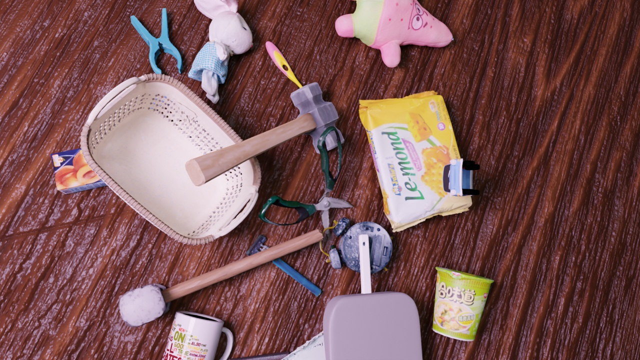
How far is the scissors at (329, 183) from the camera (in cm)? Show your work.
Edge pixels: (338, 130), (263, 221)
Physical size across the line of sight ≈ 19.4 cm
Apparent size = sqrt((338 - 263)^2 + (221 - 130)^2) = 118 px
Focal length ≈ 460 px
Distance = focal length * physical size / apparent size = 460 * 19.4 / 118 = 75.6 cm
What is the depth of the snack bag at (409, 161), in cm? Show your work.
Edge pixels: (392, 98), (424, 221)
Physical size across the line of sight ≈ 23.1 cm
Apparent size = sqrt((424 - 392)^2 + (221 - 98)^2) = 127 px
Distance = focal length * physical size / apparent size = 460 * 23.1 / 127 = 83.7 cm
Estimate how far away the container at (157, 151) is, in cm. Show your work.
Edge pixels: (103, 96), (240, 223)
Physical size across the line of sight ≈ 28.1 cm
Apparent size = sqrt((240 - 103)^2 + (223 - 96)^2) = 187 px
Distance = focal length * physical size / apparent size = 460 * 28.1 / 187 = 69.1 cm
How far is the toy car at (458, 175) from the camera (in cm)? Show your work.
Edge pixels: (461, 158), (461, 196)
Physical size across the line of sight ≈ 6.0 cm
Apparent size = 196 - 158 = 38 px
Distance = focal length * physical size / apparent size = 460 * 6.0 / 38 = 72.6 cm
